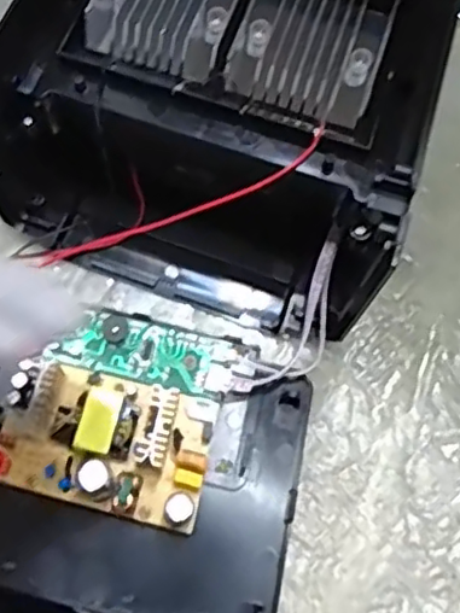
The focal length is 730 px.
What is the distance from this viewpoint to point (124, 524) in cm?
36.5

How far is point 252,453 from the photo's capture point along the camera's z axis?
37.5 centimetres

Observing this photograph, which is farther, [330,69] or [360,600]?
[360,600]

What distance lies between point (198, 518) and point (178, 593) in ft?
0.107

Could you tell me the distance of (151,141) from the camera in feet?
1.179

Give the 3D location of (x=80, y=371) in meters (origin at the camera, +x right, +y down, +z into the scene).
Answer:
(-0.076, 0.031, 0.376)

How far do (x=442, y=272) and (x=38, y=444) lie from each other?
237mm

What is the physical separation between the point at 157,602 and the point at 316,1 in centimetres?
28.9

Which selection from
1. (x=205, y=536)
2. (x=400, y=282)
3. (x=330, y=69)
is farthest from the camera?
(x=400, y=282)

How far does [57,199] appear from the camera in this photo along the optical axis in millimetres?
404

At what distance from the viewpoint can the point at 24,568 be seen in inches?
13.98

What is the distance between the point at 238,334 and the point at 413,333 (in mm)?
95

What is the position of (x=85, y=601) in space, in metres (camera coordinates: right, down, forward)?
(-0.067, 0.131, 0.354)

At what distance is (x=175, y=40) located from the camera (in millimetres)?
337

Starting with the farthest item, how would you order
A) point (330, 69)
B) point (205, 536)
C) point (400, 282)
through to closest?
point (400, 282)
point (205, 536)
point (330, 69)

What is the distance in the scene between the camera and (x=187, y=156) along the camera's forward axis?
1.207 feet

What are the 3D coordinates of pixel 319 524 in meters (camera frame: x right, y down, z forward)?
(0.042, 0.103, 0.383)

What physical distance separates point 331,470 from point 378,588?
55 millimetres

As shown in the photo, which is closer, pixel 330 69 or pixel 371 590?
pixel 330 69

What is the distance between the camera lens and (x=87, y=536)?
1.186ft

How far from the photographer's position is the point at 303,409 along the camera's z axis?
1.265 ft

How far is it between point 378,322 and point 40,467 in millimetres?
192
